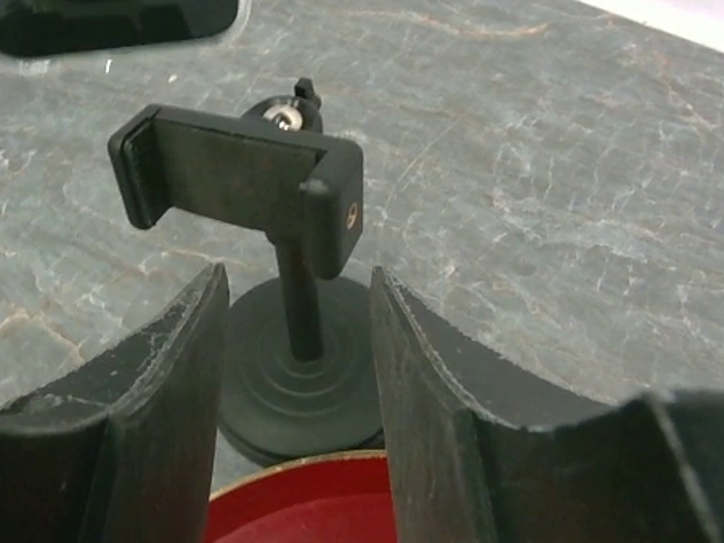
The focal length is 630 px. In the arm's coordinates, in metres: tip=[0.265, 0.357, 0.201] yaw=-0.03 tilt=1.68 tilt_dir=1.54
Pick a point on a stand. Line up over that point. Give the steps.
Stand: at (239, 171)
Going straight down, the gripper lands at: (325, 539)
Offset right in the image ≈ -0.018 m
Offset up in the image ≈ 0.044 m
Image right, in the arm's axes = (cos(yaw), sin(yaw)) = (cos(-0.03), sin(-0.03)) = (1.000, -0.030)
Image up, in the arm's axes = (-sin(yaw), cos(yaw)) = (0.030, 1.000)
Move = offset right × image right + offset up × image up = -0.018 × (1.000, -0.030) + 0.044 × (0.030, 1.000) = (-0.017, 0.045) m
Goal = tip + move = (0.265, 0.357) + (-0.017, 0.045) = (0.248, 0.402) m
Length of the move = √((-0.017)² + 0.045²) = 0.048 m
Lined up before the move (within 0.02 m)? 0.048 ≥ 0.02, so no
